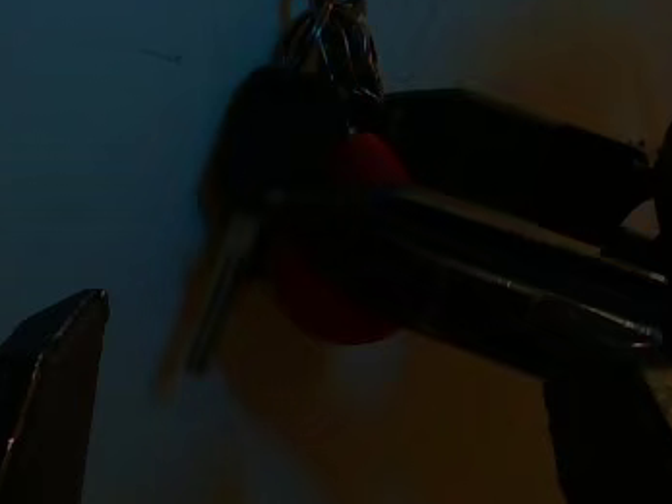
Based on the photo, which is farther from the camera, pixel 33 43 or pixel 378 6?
pixel 378 6

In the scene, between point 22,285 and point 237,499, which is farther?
point 237,499

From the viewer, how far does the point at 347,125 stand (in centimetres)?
16.6

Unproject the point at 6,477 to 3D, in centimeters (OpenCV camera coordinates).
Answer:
(-3.0, 2.0, 6.8)

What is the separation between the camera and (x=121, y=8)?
0.150 meters

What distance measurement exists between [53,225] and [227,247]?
0.039 metres

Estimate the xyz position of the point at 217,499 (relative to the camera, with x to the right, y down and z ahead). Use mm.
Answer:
(-30, 62, 195)

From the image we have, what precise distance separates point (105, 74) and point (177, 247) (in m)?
0.041

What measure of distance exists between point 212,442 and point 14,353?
0.374ft

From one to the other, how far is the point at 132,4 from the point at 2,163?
0.041 m

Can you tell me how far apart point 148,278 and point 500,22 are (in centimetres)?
11.6

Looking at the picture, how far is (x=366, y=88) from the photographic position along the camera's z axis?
171 mm

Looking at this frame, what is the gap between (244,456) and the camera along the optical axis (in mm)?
196

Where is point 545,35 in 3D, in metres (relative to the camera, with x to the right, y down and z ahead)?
(0.058, -0.060, 0.220)

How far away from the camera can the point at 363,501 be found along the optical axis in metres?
0.223

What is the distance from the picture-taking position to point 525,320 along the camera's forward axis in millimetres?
133

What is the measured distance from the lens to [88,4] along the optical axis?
14.5 centimetres

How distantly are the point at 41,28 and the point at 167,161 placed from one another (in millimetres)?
38

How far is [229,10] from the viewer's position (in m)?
0.164

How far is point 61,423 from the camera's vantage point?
0.277 feet
